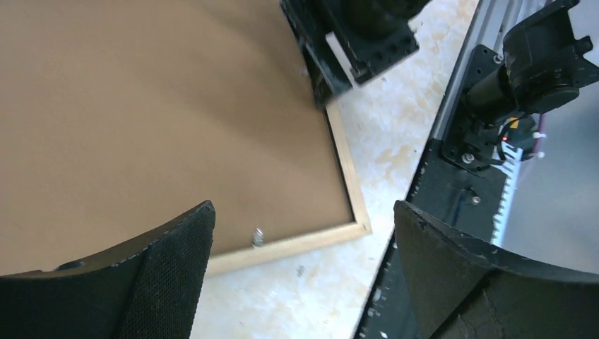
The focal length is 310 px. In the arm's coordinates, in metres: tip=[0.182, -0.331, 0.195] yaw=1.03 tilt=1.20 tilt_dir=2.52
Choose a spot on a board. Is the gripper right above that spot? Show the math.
Board: at (161, 119)
Spot straight below the gripper: (272, 242)
Gap right in the image ≈ -0.122 m
Gap up in the image ≈ 0.122 m
Image right, in the arm's axes = (cos(yaw), sin(yaw)) = (cos(1.03), sin(1.03)) = (0.515, 0.857)
Image up, in the arm's axes = (-sin(yaw), cos(yaw)) = (-0.857, 0.515)
Move = gap right × image right + gap up × image up = -0.122 × (0.515, 0.857) + 0.122 × (-0.857, 0.515) = (-0.167, -0.042) m
New position = tip + move = (0.182, -0.331) + (-0.167, -0.042) = (0.015, -0.373) m
Distance to move = √((-0.167)² + (-0.042)²) = 0.172 m
Lined up (within 0.02 m)? 0.172 ≥ 0.02, so no
